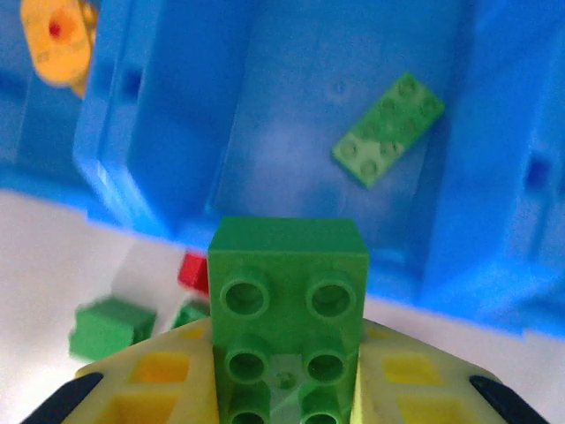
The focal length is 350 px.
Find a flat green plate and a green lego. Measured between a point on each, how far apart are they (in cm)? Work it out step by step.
Flat green plate: at (388, 130), depth ≈ 20.1 cm
Green lego: at (289, 292), depth ≈ 7.0 cm
Difference across the image ≈ 8.8 cm
Depth difference = 20.1 - 7.0 = 13.1 cm
Total distance = √(difference across the image² + depth difference²) = √(8.8² + 13.1²) = 15.8 cm
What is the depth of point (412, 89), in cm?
19.8
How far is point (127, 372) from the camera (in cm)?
6.4
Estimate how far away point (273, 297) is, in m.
0.070
